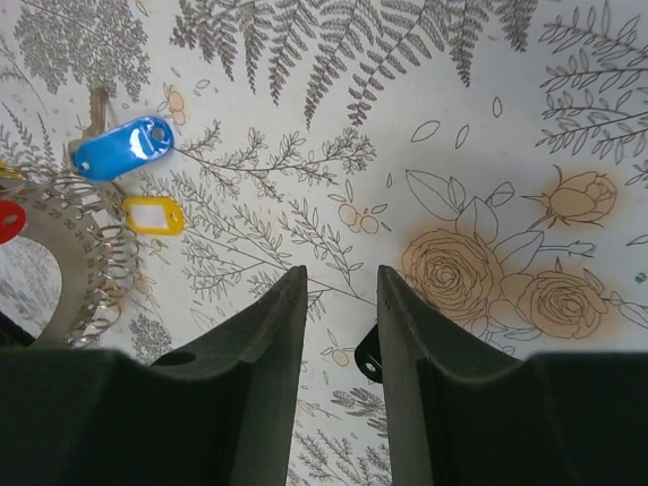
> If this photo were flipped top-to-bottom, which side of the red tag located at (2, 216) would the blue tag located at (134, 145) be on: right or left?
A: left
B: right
B
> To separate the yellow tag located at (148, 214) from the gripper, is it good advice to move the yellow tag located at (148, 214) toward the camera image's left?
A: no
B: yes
B
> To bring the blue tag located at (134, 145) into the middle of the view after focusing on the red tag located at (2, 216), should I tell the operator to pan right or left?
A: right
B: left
A
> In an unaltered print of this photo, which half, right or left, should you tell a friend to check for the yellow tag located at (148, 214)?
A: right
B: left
B
